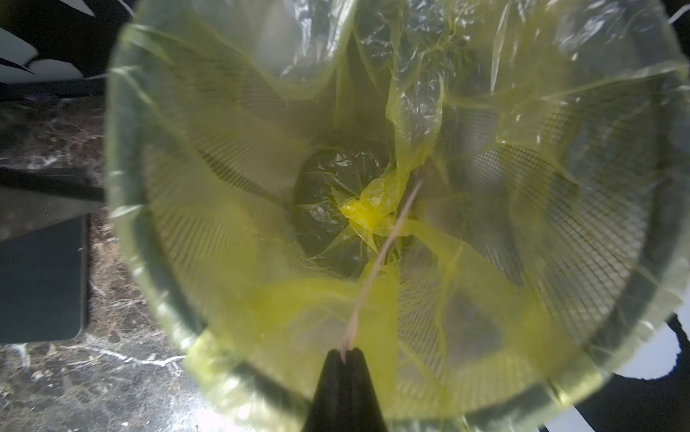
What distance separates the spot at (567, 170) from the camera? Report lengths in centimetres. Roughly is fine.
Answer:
Approximately 13 centimetres
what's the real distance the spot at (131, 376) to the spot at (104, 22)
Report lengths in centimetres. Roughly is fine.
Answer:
Approximately 44 centimetres
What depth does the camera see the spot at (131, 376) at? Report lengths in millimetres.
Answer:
Approximately 342 millimetres
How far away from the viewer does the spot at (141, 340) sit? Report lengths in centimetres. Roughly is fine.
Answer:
Approximately 35 centimetres
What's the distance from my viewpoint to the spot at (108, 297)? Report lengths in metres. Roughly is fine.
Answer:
Approximately 0.35 metres
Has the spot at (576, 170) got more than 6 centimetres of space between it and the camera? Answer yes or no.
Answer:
Yes
